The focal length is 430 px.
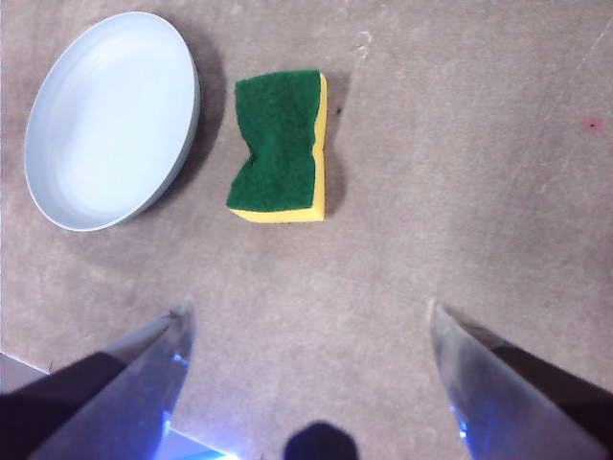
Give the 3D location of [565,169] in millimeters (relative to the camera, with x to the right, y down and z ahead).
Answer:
(146, -35, 252)

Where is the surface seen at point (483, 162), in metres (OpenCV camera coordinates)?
(0.106, -0.041, 0.271)

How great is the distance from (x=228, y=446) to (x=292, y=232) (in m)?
0.16

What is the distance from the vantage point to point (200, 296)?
1.102 feet

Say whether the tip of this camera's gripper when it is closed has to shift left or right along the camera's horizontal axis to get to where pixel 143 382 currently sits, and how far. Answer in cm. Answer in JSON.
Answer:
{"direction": "left", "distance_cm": 3.3}

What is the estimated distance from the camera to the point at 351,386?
0.913ft

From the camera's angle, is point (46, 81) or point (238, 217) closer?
point (238, 217)

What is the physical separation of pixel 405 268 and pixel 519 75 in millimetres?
141

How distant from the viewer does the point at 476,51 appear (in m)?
0.28

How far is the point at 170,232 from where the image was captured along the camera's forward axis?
358 millimetres

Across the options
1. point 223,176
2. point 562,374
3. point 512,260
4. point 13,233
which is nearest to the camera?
point 562,374

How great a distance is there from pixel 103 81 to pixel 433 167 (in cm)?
32.2

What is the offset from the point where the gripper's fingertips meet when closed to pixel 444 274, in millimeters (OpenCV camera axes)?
(81, 3, 134)

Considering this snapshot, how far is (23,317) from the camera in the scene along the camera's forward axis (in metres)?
0.41

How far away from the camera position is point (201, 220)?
0.35 m

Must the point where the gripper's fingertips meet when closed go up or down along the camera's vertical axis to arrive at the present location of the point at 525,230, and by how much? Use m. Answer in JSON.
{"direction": "up", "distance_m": 0.025}

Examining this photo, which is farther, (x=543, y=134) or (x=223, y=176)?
(x=223, y=176)

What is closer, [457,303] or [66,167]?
[457,303]

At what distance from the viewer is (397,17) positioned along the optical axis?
0.31 m

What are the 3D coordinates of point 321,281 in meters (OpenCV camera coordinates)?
(0.005, 0.037, 0.299)

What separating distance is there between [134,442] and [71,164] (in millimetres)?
395

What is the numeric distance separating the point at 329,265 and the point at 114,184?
21.5 cm

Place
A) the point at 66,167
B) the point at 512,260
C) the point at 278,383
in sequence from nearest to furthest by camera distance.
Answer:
the point at 512,260, the point at 278,383, the point at 66,167

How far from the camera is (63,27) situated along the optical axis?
46.6 cm

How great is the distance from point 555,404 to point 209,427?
29.6cm

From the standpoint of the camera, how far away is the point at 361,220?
0.968 feet

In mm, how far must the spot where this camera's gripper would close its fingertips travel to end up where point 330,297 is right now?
162
